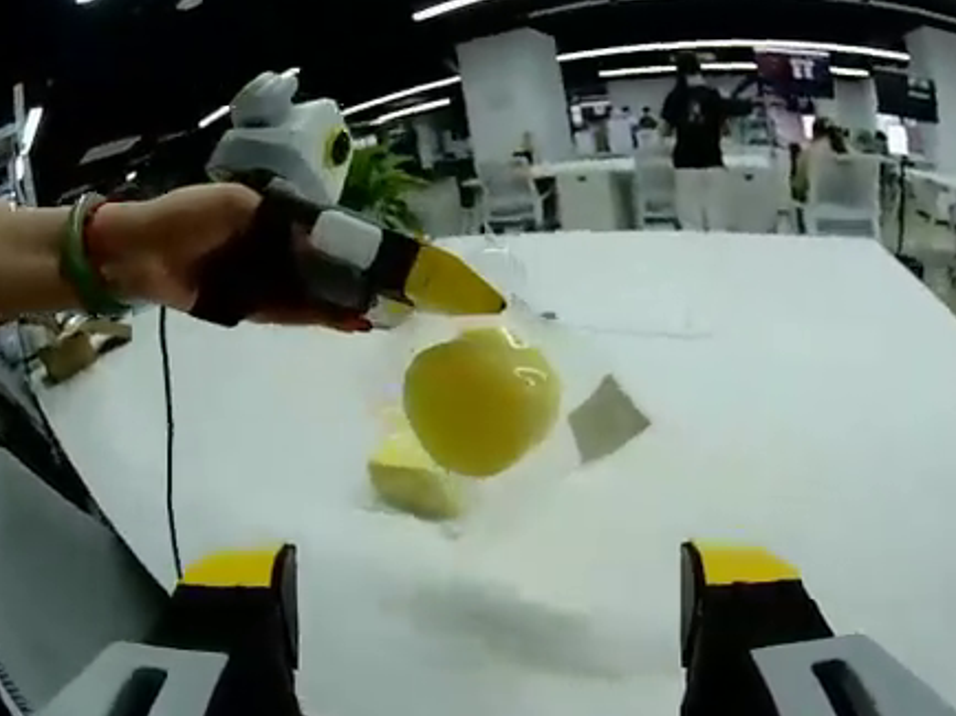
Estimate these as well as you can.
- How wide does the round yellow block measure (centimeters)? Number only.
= 7.7
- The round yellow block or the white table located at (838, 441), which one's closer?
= round yellow block
